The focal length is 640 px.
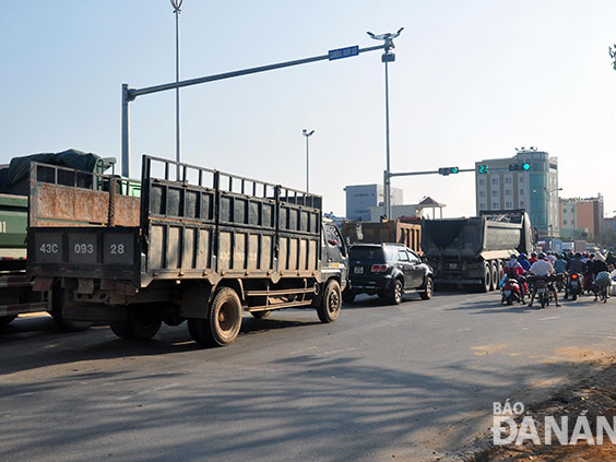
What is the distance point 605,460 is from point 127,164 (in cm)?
1543

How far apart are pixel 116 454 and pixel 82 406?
1.68m

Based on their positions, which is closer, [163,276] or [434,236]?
[163,276]

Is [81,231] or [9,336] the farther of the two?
[9,336]

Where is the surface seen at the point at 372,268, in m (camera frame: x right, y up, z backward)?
(1.84, -1.05, -18.04)

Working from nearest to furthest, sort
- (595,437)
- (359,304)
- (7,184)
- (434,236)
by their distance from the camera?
(595,437), (7,184), (359,304), (434,236)

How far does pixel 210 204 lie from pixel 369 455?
5805 mm

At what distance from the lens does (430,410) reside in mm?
6409

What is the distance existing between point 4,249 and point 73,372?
4.02m

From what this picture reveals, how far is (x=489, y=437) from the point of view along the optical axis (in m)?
5.40

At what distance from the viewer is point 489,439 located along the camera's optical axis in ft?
17.5

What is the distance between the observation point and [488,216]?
30.8m

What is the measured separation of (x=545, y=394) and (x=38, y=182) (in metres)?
8.03

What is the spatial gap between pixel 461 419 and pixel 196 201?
533 cm

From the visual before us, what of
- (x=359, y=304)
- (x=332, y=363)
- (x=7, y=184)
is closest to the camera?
(x=332, y=363)

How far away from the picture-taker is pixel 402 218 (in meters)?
31.8

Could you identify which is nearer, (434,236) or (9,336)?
(9,336)

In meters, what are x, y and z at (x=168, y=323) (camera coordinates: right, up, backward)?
(-2.39, -1.60, -10.97)

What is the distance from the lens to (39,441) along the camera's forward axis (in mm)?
5285

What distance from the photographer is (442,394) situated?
23.1 ft

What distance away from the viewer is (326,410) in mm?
6368

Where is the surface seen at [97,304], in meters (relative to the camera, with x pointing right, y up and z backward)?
(-3.27, -1.14, -9.92)

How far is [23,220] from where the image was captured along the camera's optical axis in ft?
37.7
